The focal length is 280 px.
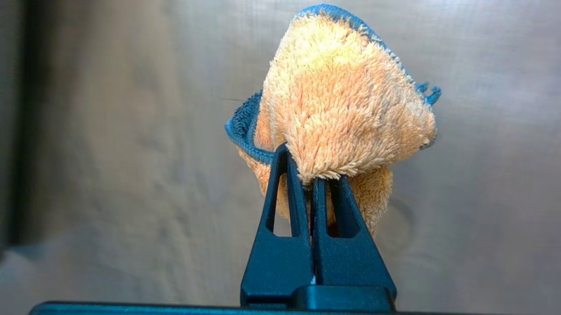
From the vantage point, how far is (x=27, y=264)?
54.8cm

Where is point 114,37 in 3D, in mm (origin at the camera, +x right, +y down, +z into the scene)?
(-196, -143, 333)

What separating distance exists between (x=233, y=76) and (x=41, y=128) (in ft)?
1.002

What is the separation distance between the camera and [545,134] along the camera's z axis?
0.221 metres

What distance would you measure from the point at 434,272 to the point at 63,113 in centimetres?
49.9

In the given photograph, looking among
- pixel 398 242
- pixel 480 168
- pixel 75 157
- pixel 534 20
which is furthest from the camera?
pixel 75 157

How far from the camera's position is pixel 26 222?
19.44 inches

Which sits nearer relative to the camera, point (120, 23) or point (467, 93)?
point (467, 93)

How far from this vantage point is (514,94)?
0.724 feet

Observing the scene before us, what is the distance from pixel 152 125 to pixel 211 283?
23.6cm

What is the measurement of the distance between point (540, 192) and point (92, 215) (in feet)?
1.826

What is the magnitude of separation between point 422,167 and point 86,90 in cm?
41.0

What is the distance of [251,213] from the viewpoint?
344 mm

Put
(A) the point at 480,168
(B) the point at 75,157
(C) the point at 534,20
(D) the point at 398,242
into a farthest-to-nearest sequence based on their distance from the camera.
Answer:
(B) the point at 75,157 → (D) the point at 398,242 → (A) the point at 480,168 → (C) the point at 534,20

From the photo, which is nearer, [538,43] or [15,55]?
[538,43]

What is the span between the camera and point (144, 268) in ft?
1.468

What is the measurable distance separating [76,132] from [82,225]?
0.163 meters

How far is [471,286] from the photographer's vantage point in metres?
0.279

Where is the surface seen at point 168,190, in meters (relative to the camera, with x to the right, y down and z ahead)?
(-0.150, 0.044, 0.381)

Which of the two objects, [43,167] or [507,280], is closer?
[507,280]

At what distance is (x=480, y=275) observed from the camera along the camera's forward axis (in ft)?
0.893

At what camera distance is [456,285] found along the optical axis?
284mm

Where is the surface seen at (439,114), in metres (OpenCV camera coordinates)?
(0.138, -0.038, 0.243)
